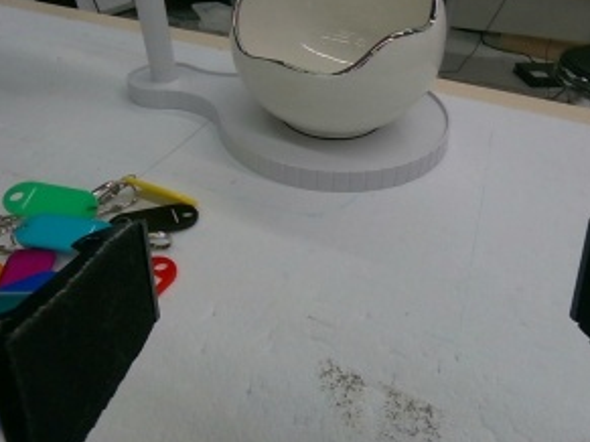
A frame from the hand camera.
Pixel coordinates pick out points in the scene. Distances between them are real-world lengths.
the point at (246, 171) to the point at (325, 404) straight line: 16.1 centimeters
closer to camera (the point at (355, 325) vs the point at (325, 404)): The point at (325, 404)
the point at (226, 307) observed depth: 20.4 centimeters
